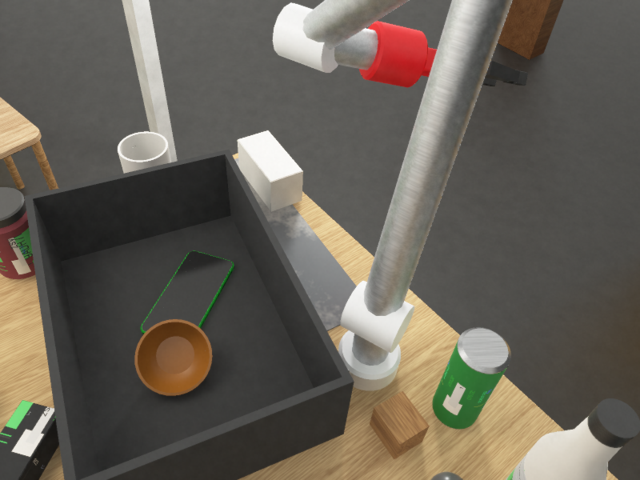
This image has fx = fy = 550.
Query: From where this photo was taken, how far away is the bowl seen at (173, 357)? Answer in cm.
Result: Estimated at 64.6 centimetres.
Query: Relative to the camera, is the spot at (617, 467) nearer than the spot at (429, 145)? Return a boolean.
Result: False
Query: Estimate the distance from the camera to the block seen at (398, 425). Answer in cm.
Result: It's about 58.1 centimetres away.
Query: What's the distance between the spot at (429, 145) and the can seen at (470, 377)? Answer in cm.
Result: Just about 23.5 centimetres.
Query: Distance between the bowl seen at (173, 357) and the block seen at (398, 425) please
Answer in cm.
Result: About 27.1 centimetres, straight-line.
